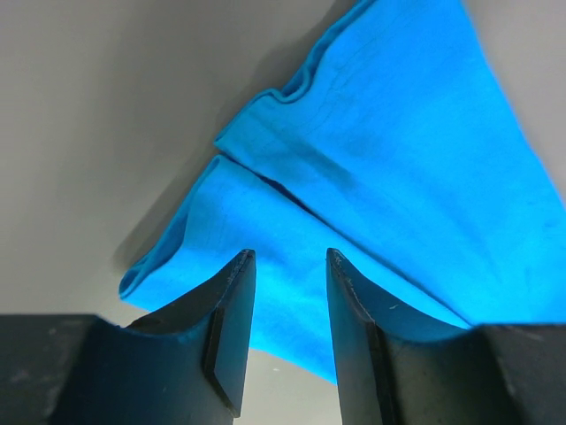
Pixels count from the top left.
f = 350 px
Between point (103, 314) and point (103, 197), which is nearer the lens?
point (103, 197)

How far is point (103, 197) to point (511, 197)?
9.6 inches

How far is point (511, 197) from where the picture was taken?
8.9 inches

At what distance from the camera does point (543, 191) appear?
9.1 inches

